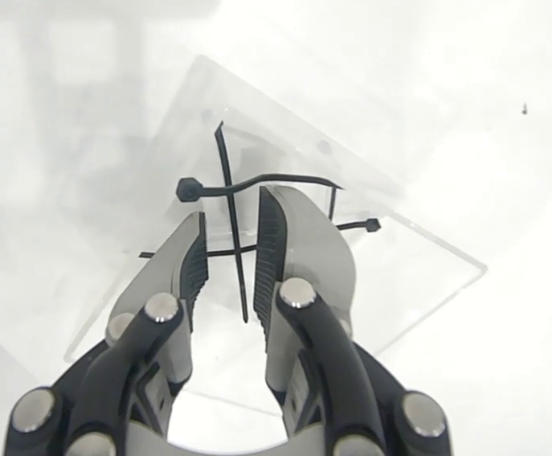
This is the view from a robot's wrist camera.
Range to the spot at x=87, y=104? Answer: 10.3 centimetres.
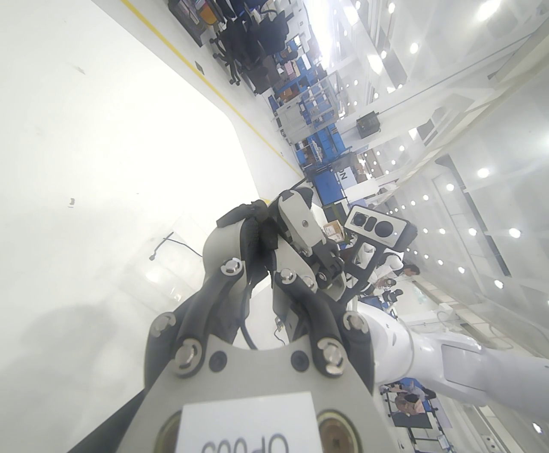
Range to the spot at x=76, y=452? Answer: 15.0 centimetres.
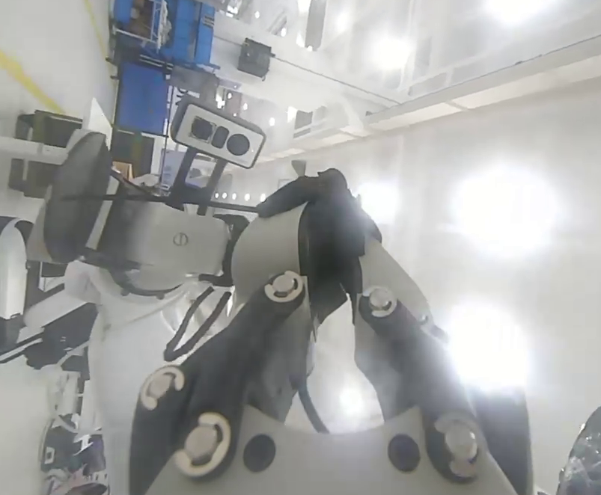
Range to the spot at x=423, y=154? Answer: 527.4 centimetres.
